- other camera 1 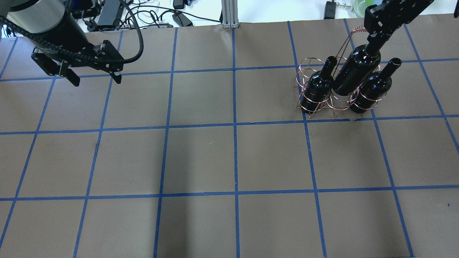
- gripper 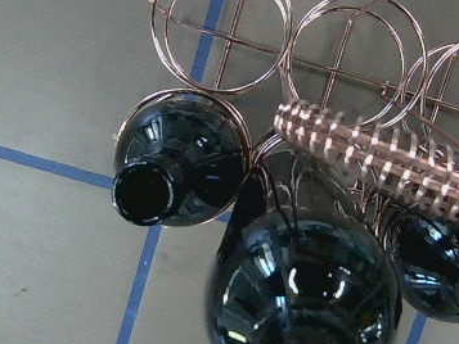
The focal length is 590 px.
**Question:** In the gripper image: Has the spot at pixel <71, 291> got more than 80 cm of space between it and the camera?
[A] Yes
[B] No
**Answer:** B

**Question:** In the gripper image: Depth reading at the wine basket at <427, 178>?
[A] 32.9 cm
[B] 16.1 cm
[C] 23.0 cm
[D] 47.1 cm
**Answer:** B

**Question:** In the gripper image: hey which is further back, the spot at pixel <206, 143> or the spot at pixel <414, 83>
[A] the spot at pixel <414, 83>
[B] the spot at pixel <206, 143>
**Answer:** A

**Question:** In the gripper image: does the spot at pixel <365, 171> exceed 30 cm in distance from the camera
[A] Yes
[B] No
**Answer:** B

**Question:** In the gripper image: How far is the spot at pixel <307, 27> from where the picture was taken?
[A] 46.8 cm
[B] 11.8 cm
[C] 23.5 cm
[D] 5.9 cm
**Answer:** A

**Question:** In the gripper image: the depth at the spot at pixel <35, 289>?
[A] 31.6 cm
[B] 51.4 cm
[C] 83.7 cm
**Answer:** B

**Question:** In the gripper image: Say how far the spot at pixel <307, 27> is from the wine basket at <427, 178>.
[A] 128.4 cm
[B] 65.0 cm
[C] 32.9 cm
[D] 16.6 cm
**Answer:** C

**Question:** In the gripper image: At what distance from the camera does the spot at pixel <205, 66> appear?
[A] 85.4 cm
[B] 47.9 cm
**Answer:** B

